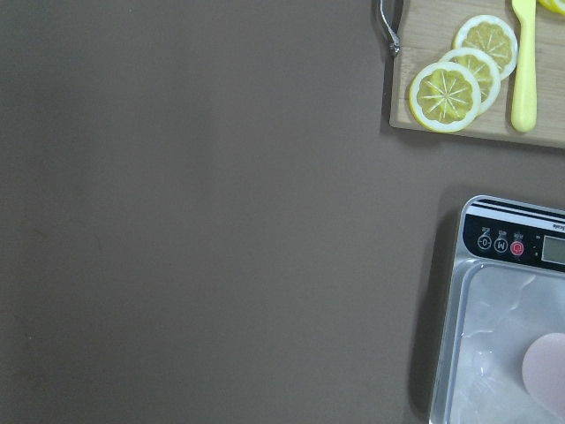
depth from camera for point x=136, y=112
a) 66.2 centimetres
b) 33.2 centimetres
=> b
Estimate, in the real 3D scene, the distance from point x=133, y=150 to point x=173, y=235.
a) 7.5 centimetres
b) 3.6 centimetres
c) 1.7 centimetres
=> a
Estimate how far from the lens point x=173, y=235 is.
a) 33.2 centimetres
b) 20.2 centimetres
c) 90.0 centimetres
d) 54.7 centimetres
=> a
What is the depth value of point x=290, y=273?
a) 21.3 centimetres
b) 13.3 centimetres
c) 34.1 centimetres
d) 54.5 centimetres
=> c
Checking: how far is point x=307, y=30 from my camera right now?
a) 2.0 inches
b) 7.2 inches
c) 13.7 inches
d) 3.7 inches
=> c
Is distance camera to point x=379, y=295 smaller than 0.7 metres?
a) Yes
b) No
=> a
